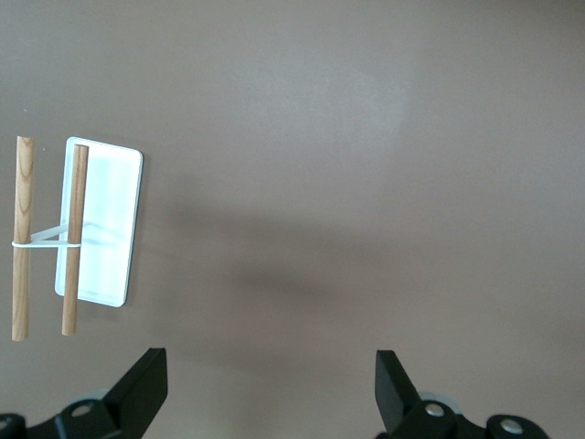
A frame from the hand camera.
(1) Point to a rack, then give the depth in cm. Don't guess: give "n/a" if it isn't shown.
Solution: (100,224), 51.2 centimetres
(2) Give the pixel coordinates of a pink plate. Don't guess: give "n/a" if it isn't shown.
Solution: n/a
